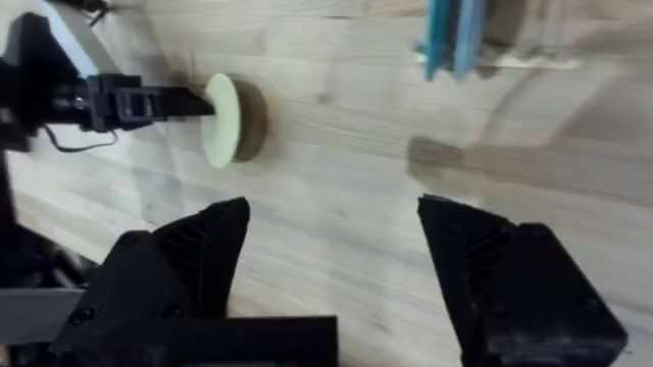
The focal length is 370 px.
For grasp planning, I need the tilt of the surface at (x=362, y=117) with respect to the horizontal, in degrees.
0

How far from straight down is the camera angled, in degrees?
32

